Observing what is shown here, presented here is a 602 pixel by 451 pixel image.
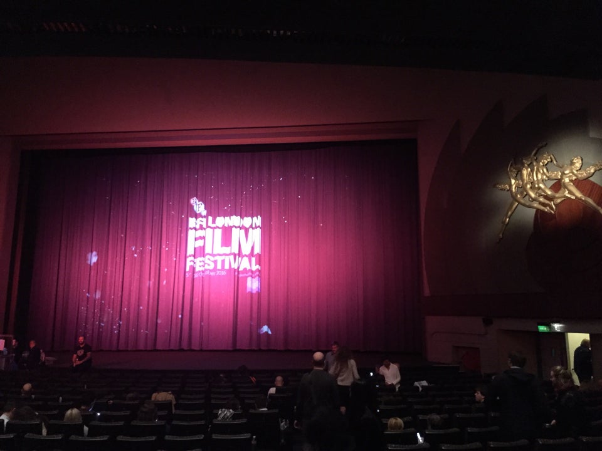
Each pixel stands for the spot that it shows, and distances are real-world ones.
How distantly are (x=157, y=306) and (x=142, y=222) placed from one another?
104 inches

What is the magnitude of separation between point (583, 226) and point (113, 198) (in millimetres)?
12698

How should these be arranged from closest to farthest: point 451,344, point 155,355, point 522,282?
point 522,282 < point 451,344 < point 155,355

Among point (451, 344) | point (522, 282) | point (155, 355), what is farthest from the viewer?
point (155, 355)

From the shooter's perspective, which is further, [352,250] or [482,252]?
[352,250]

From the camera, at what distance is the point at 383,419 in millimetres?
4711

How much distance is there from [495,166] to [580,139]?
2171mm

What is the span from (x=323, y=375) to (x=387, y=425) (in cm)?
79

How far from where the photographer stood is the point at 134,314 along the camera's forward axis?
14.4 metres

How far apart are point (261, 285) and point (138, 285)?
373 centimetres

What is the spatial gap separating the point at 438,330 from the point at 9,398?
914 centimetres

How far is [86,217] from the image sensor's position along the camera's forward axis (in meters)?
15.0

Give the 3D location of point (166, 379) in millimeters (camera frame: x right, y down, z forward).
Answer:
(-2330, 2666, 8406)

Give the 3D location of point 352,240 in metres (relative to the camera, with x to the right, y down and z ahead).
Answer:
(1.48, 0.45, 14.07)

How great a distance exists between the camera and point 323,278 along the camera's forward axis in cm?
1404

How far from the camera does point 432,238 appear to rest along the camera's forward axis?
40.1ft

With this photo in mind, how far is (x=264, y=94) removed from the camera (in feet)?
38.4

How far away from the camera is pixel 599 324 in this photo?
24.0 feet

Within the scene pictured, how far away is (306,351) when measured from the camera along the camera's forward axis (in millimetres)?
13844

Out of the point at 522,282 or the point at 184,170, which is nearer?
the point at 522,282

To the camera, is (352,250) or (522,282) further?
(352,250)

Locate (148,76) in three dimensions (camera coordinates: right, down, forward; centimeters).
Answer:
(-350, -343, 1112)

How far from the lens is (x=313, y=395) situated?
11.5 feet
